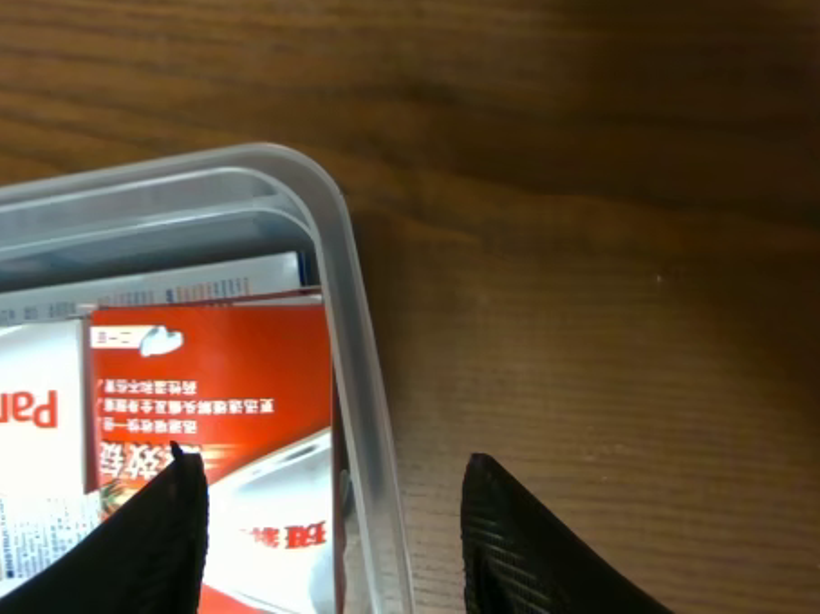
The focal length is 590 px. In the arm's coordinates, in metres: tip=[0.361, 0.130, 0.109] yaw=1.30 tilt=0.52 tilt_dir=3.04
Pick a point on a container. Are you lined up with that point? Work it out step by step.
Container: at (241, 201)
Where the gripper would land: (366, 409)
Error right in the picture ≈ -0.047 m
Error up in the picture ≈ 0.076 m
Picture right, in the arm's axes = (cos(yaw), sin(yaw)) = (cos(1.30), sin(1.30)) = (0.267, 0.964)
Picture up, in the arm's axes = (-sin(yaw), cos(yaw)) = (-0.964, 0.267)
Move = error right × picture right + error up × picture up = -0.047 × (0.267, 0.964) + 0.076 × (-0.964, 0.267) = (-0.086, -0.025) m
Goal = tip + move = (0.361, 0.130) + (-0.086, -0.025) = (0.275, 0.105) m
Distance to move = √((-0.086)² + (-0.025)²) = 0.090 m
Lined up (within 0.02 m)? 0.090 ≥ 0.02, so no
